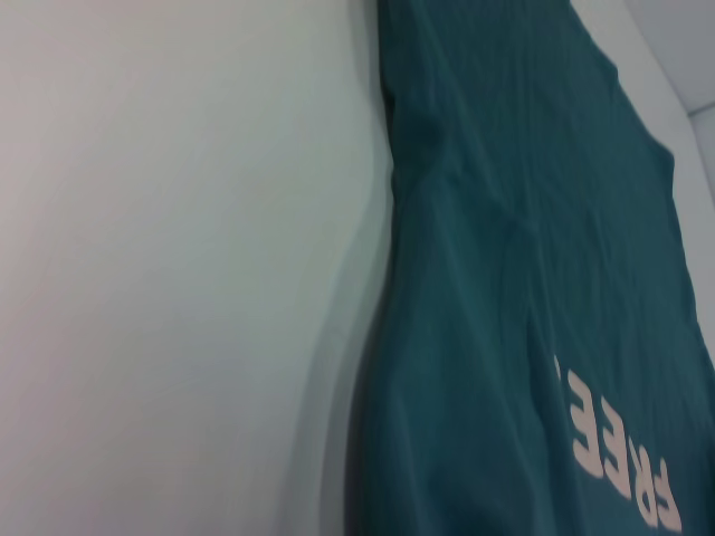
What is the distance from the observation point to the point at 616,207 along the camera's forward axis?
1.886 ft

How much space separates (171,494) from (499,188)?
10.71 inches

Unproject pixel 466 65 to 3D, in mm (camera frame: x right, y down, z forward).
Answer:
(69, -124, 409)

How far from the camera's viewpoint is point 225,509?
7.07 inches

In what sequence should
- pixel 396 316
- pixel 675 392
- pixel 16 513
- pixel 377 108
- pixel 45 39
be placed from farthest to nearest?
pixel 675 392 → pixel 377 108 → pixel 396 316 → pixel 45 39 → pixel 16 513

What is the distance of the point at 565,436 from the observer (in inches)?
13.29

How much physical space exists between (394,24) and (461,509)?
0.747ft

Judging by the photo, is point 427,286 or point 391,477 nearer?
point 391,477

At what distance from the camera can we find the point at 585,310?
0.43m

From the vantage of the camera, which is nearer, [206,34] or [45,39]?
[45,39]

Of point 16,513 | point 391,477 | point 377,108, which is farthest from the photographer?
point 377,108

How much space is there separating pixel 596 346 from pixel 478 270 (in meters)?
0.14

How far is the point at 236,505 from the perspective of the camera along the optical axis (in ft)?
0.60

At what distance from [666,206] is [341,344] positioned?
617 mm

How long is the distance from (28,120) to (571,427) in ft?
0.96

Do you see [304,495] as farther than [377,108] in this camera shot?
No

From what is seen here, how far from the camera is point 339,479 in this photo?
0.22 metres

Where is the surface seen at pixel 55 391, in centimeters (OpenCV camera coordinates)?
(-6.6, 2.7, 15.4)

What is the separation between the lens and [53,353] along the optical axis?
0.511ft

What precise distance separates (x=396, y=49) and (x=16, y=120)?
0.20m

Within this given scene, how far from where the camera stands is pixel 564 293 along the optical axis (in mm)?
412

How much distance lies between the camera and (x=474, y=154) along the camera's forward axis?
1.198 feet

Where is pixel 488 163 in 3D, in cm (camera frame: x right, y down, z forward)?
(7.8, -6.1, 38.3)
